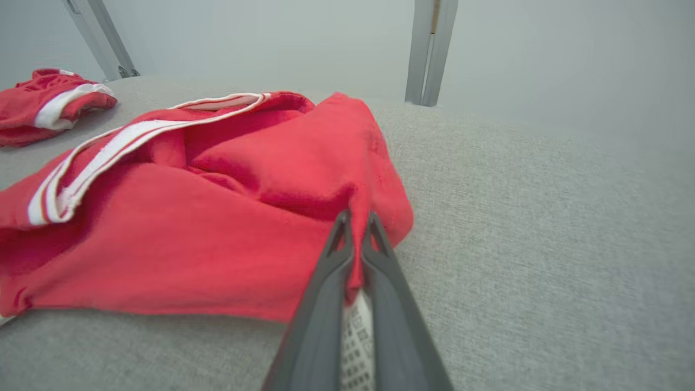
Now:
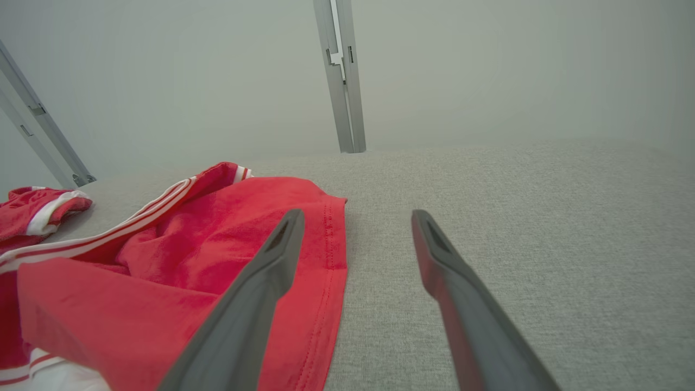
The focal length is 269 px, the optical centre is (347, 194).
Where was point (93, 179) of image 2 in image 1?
[137, 74]
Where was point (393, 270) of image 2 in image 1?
[490, 317]
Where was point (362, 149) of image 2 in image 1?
[432, 103]
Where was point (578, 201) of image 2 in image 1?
out of view
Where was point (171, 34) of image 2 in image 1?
out of view
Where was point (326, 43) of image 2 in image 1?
out of view
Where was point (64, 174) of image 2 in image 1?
[110, 64]
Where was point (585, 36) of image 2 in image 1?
out of view
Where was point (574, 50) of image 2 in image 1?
out of view
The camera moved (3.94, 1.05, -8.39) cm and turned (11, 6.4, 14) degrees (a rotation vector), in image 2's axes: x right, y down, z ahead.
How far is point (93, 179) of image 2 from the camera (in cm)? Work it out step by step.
Match in image 1: (137, 74)
Lens distortion: too large to triangulate
Depth by eye ≈ 94.8 cm
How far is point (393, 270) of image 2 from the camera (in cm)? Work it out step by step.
Match in image 1: (490, 317)
Lens distortion: small
Corrected for the turn = (490, 317) rotated by (-11, -6.4, -14) degrees = (498, 338)
Shift in x = 498 − 393 = 105 px
Pixels from centre = 498 − 347 = 151 px
Depth = (focal length × move right − pixels from centre × move ahead) / shift = (269 × 3.94 − 151 × (-8.39)) / 105 = (1059.86 − (-1266.89)) / 105 = 2326.75 / 105 = 22.2 cm
